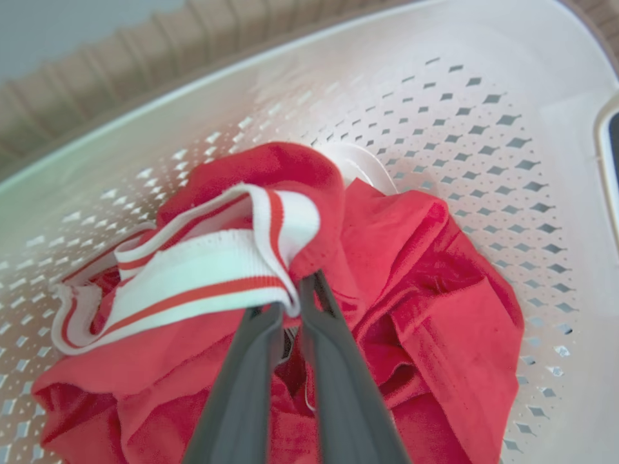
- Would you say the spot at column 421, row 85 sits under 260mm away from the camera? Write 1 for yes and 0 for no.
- 1
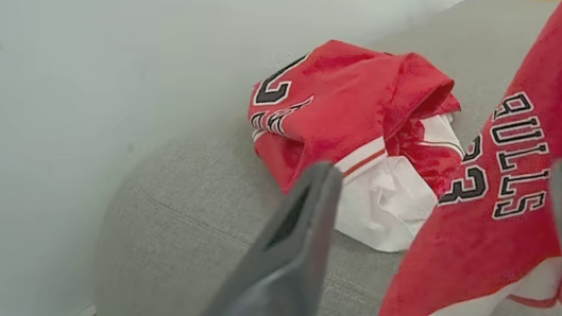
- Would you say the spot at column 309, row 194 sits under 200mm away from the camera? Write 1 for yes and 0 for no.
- 1
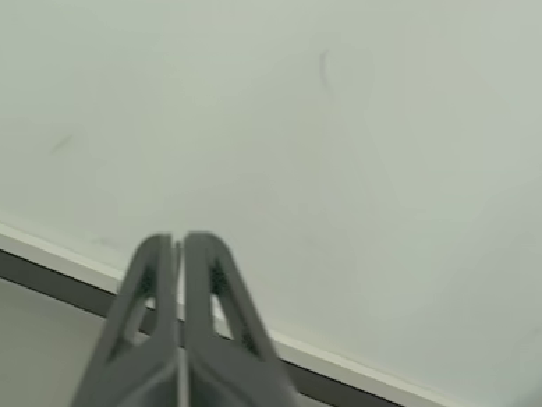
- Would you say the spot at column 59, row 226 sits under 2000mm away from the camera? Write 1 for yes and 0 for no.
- 1
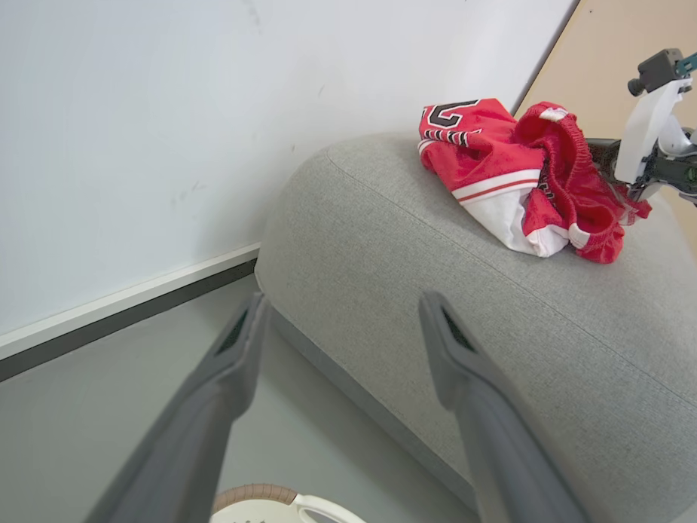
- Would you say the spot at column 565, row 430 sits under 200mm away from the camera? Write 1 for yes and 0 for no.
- 0
